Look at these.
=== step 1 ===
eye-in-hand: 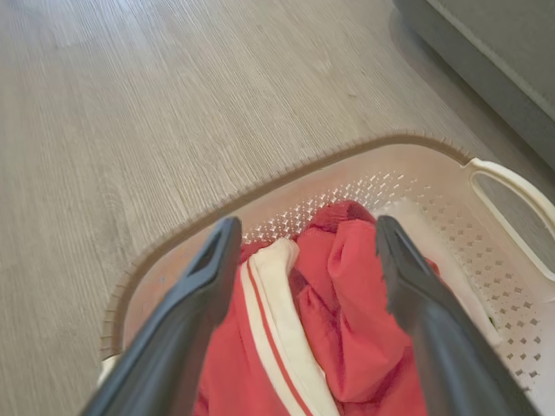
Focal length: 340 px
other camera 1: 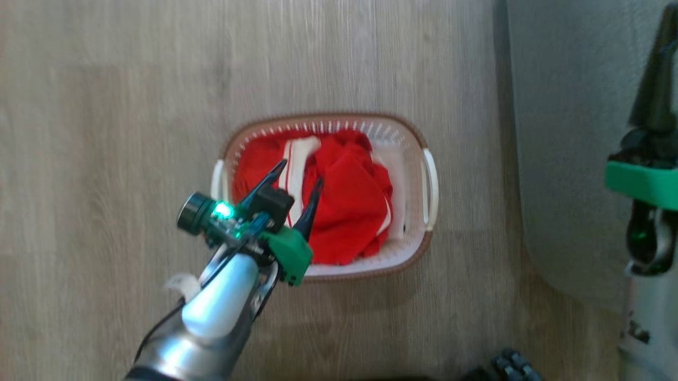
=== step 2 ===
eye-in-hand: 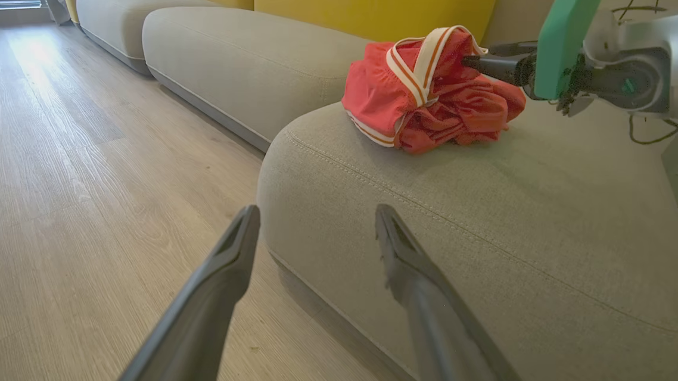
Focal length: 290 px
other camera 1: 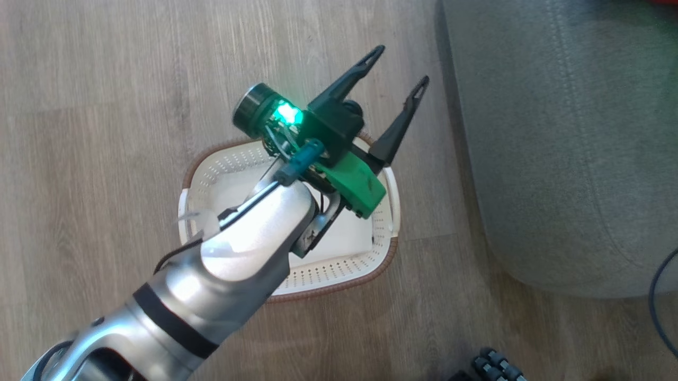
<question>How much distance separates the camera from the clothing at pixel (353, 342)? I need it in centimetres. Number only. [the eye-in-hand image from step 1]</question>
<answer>23.7</answer>
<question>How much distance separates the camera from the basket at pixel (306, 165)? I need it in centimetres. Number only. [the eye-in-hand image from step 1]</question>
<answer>25.5</answer>
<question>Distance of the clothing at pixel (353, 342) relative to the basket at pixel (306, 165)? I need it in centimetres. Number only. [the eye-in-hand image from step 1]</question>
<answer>13.1</answer>
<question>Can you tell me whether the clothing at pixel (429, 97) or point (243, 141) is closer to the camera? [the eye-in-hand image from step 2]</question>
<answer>clothing at pixel (429, 97)</answer>
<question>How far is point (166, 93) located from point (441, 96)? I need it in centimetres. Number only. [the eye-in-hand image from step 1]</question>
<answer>39.3</answer>
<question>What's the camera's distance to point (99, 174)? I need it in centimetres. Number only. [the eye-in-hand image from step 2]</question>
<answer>79.1</answer>
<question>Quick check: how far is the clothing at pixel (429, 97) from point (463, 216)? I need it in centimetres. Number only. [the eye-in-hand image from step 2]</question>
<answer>13.3</answer>
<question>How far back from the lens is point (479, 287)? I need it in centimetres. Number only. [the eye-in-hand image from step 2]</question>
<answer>29.4</answer>
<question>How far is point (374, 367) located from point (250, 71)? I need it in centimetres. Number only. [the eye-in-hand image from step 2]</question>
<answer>76.6</answer>
